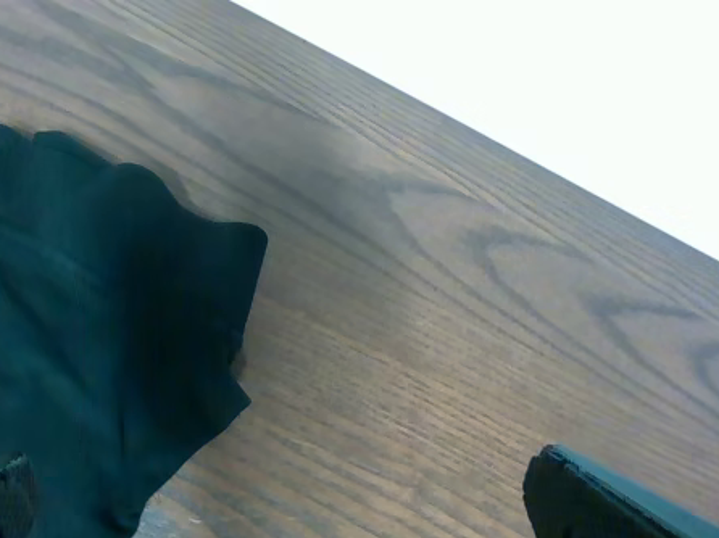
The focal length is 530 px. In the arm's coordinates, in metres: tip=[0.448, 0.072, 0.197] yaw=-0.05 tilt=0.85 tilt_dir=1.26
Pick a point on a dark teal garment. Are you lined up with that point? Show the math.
Dark teal garment: pixel (5, 337)
Going straight down, the gripper lands at: (171, 483)
Gap right in the image ≈ -0.084 m
Gap up in the image ≈ 0.061 m
Image right, in the arm's axes = (cos(yaw), sin(yaw)) = (cos(-0.05), sin(-0.05)) = (0.999, -0.050)
Image up, in the arm's axes = (-sin(yaw), cos(yaw)) = (0.050, 0.999)
Move = gap right × image right + gap up × image up = -0.084 × (0.999, -0.050) + 0.061 × (0.050, 0.999) = (-0.081, 0.065) m
New position = tip + move = (0.448, 0.072) + (-0.081, 0.065) = (0.367, 0.137) m
Length of the move = √((-0.081)² + 0.065²) = 0.104 m
Lined up (within 0.02 m)? 0.104 ≥ 0.02, so no
